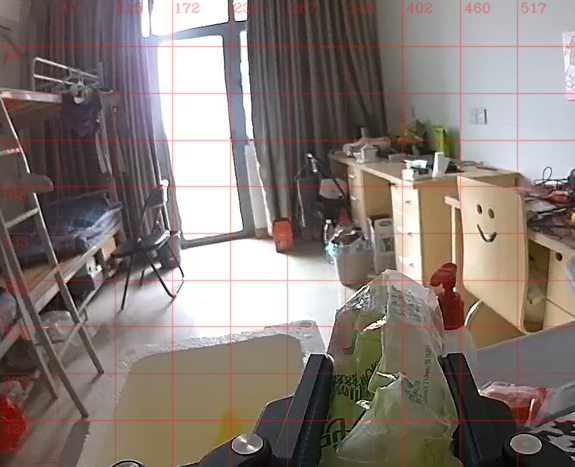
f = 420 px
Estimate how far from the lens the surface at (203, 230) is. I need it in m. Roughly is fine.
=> It's 3.9 metres away.
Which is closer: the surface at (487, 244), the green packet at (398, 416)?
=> That would be the green packet at (398, 416).
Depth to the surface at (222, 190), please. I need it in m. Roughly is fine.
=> About 3.9 metres from the camera.
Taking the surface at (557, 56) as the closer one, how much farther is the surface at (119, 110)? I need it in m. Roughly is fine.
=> The surface at (119, 110) is farther by 2.0 metres.
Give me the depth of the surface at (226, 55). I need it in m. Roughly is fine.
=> Its depth is about 3.6 metres.
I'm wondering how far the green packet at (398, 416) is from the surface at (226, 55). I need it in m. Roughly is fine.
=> Approximately 3.9 metres.
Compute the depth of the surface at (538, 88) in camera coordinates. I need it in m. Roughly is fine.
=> Approximately 1.5 metres.
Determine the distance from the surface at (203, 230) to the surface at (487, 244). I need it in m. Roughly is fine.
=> The distance is about 3.1 metres.
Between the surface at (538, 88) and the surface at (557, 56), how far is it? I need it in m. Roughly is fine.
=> About 0.2 metres, straight-line.
